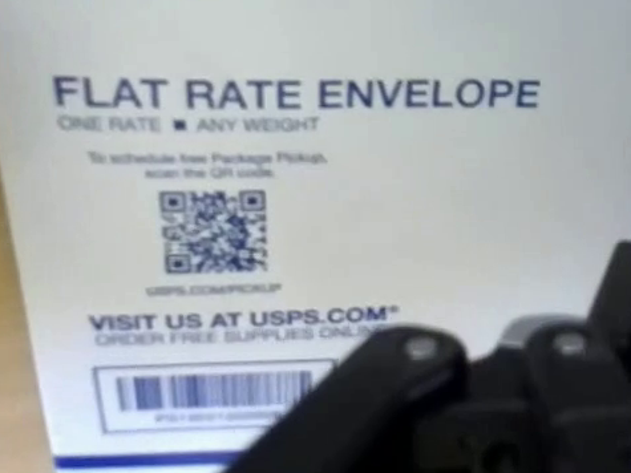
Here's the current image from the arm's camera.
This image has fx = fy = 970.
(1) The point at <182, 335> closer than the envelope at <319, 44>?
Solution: Nope.
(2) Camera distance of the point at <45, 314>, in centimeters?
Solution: That's 27.5 centimeters.
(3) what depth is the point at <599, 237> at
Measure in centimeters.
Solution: 25.5 centimeters or so.
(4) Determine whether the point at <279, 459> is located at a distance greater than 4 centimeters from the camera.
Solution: Yep.
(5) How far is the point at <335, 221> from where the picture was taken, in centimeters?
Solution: That's 25.6 centimeters.
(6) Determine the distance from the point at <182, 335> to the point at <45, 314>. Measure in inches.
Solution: The distance is about 1.4 inches.
